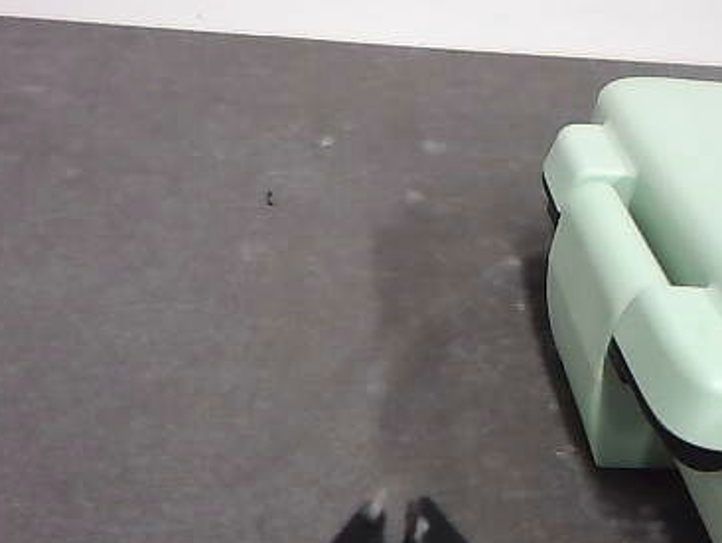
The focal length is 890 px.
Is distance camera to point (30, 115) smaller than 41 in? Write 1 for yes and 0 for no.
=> 1
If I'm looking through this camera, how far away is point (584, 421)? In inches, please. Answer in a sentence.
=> The z-distance from the camera to point (584, 421) is 11.9 in.
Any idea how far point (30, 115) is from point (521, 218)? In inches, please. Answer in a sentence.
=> A string stretched from point (30, 115) to point (521, 218) would measure 11.4 in.
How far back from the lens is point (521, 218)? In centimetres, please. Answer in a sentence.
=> In camera coordinates, point (521, 218) has a depth of 46.4 cm.
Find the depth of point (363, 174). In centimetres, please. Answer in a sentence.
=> Along the camera's viewing axis, point (363, 174) is 49.7 cm out.
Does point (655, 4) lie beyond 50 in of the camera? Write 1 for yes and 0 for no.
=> 0
